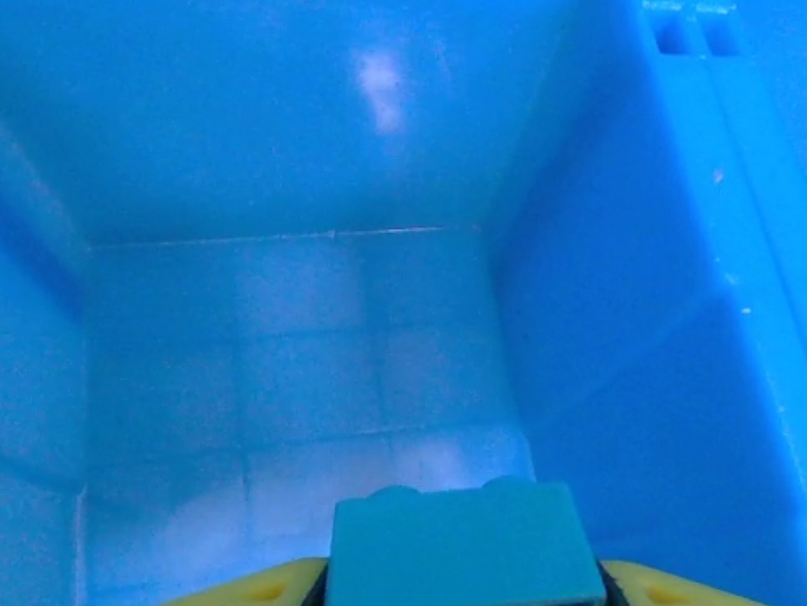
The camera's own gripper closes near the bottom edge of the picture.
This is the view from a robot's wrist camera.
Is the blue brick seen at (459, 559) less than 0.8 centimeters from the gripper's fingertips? No.
